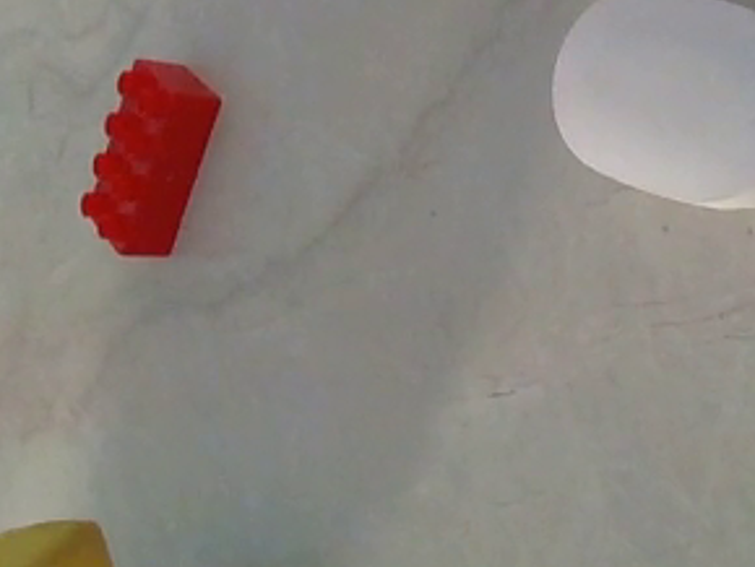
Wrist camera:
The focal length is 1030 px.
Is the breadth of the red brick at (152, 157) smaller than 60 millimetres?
yep
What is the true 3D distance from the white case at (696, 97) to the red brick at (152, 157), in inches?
Roughly 8.8 inches in a straight line.
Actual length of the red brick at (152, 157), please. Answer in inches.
Somewhere around 2.7 inches.
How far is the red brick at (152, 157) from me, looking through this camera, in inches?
I'd say 13.8 inches.
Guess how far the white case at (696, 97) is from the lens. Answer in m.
Roughly 0.198 metres.
